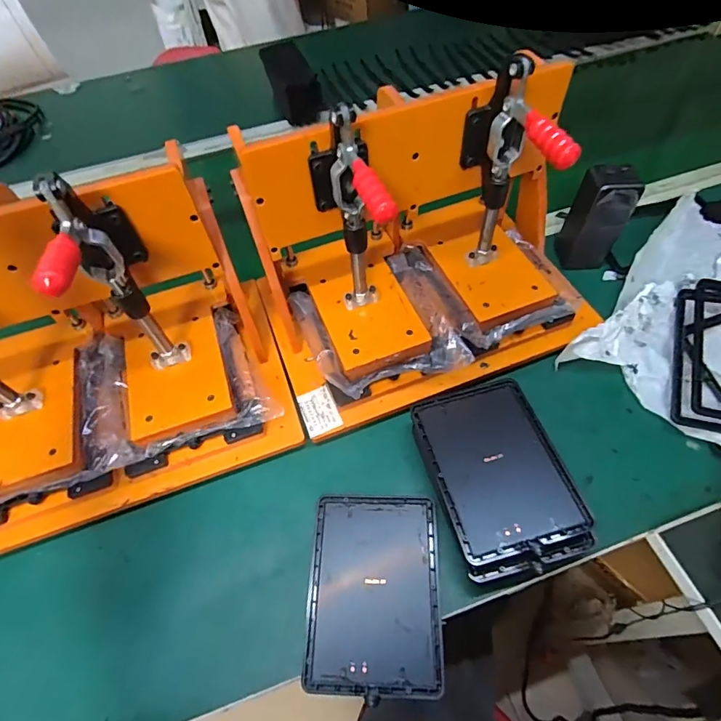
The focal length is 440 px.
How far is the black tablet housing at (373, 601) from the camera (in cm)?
41.0
